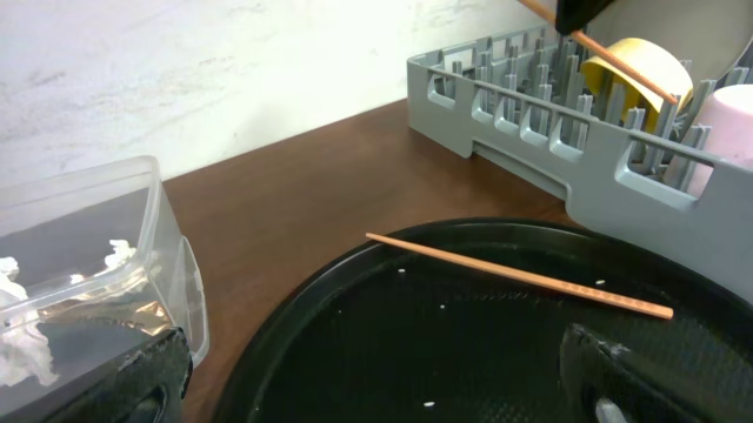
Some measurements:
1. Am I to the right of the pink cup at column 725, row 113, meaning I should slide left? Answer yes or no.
No.
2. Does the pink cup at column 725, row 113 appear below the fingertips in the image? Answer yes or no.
No.
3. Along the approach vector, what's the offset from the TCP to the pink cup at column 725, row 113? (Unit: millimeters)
239
